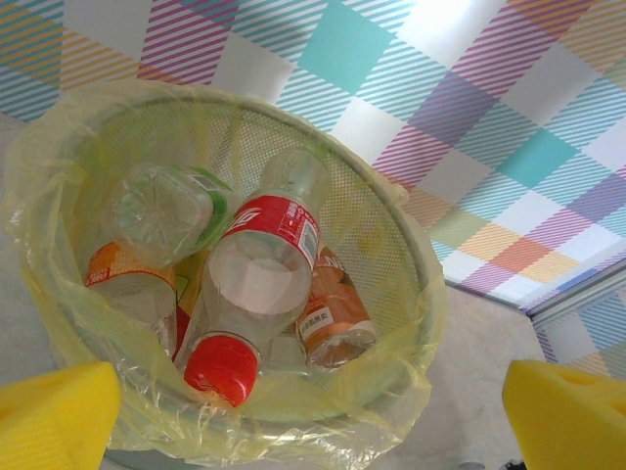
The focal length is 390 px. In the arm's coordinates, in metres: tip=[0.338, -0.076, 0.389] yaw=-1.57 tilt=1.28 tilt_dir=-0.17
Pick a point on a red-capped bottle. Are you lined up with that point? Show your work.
Red-capped bottle: pixel (264, 264)
Going straight down, the gripper lands at: (198, 466)
Error right in the image: about 0.014 m
Error up in the image: about 0.097 m
Image right, in the arm's axes = (cos(yaw), sin(yaw)) = (cos(-1.57), sin(-1.57)) = (0.001, -1.000)
Image up, in the arm's axes = (-sin(yaw), cos(yaw)) = (1.000, 0.001)
Move = error right * image right + error up * image up = 0.014 * (0.001, -1.000) + 0.097 * (1.000, 0.001) = (0.097, -0.014) m
Target = tip + move = (0.338, -0.076) + (0.097, -0.014) = (0.435, -0.090) m
Length of the move = sqrt(0.097^2 + (-0.014)^2) = 0.098 m
Lined up (within 0.02 m)? 0.098 >= 0.02, so no
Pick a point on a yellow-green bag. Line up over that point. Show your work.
Yellow-green bag: pixel (30, 226)
Going straight down, the gripper lands at: (198, 466)
Error right in the image: about -0.094 m
Error up in the image: about 0.082 m
Image right, in the arm's axes = (cos(yaw), sin(yaw)) = (cos(-1.57), sin(-1.57)) = (0.001, -1.000)
Image up, in the arm's axes = (-sin(yaw), cos(yaw)) = (1.000, 0.001)
Move = error right * image right + error up * image up = -0.094 * (0.001, -1.000) + 0.082 * (1.000, 0.001) = (0.082, 0.094) m
Target = tip + move = (0.338, -0.076) + (0.082, 0.094) = (0.420, 0.018) m
Length of the move = sqrt(0.082^2 + 0.094^2) = 0.125 m
Lined up before the move (within 0.02 m)? 0.125 >= 0.02, so no
